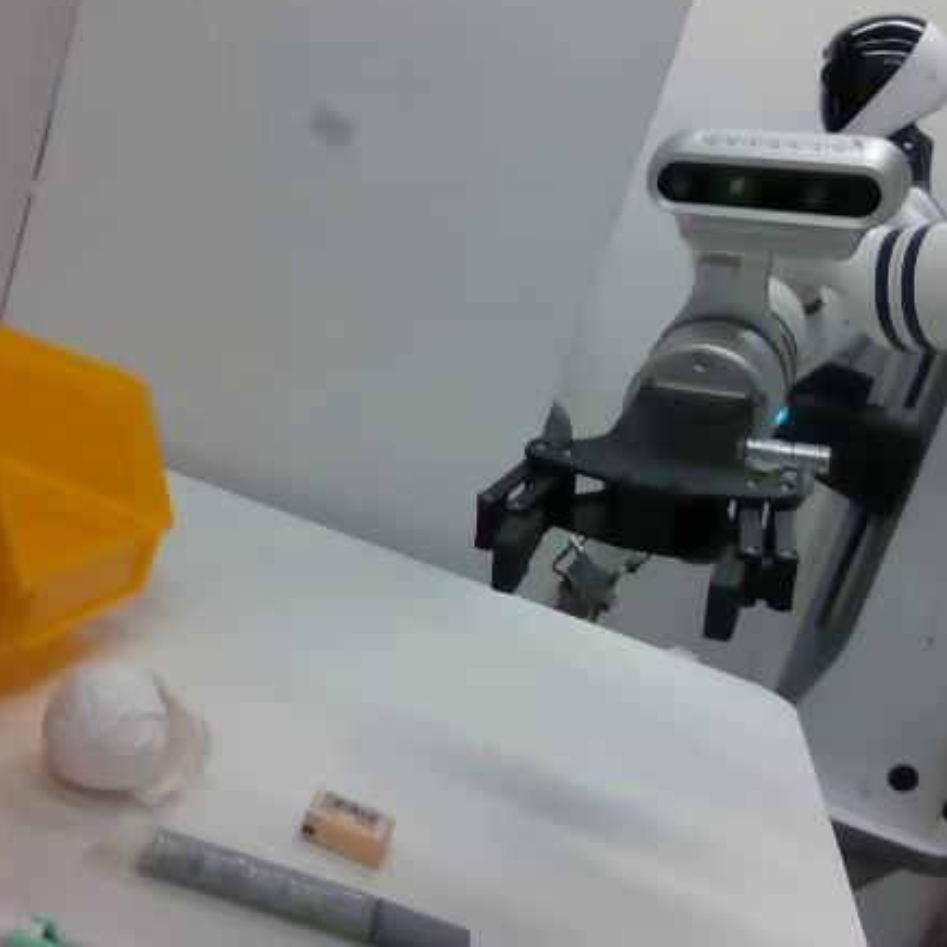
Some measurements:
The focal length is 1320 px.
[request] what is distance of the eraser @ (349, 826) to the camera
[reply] Close to 49.7 centimetres.
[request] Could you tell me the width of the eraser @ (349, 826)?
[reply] Somewhere near 1.9 centimetres.
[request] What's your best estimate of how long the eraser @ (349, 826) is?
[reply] Around 3.2 centimetres, longest side.
